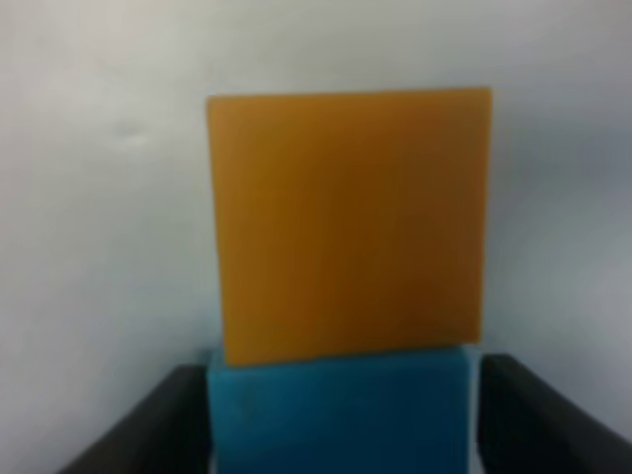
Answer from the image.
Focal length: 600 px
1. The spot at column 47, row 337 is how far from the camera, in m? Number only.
0.133
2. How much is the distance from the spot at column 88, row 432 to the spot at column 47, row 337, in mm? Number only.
25
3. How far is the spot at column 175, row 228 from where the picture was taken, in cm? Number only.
13.2
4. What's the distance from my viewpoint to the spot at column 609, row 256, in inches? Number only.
5.7
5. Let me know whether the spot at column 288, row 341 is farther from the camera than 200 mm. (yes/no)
No.
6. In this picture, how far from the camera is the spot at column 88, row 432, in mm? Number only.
140
